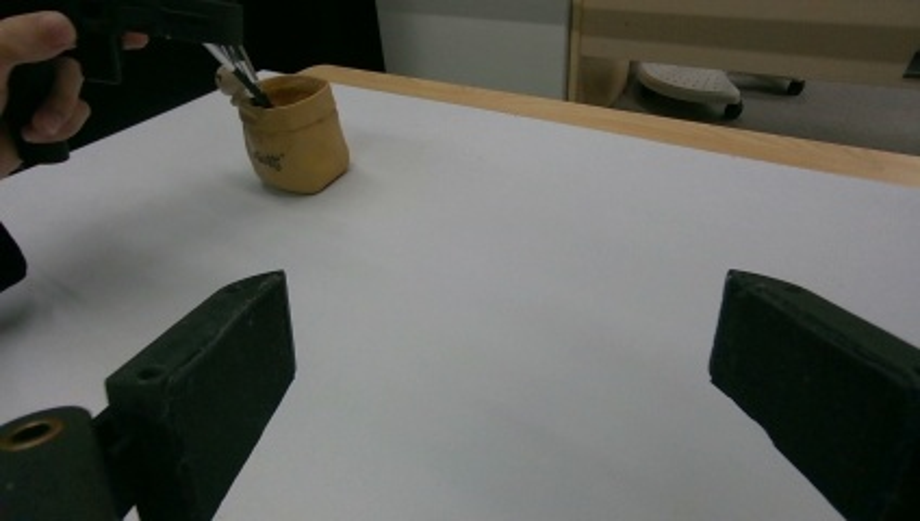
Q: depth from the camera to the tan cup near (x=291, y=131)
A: 358mm.
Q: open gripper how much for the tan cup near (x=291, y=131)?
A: 74mm.
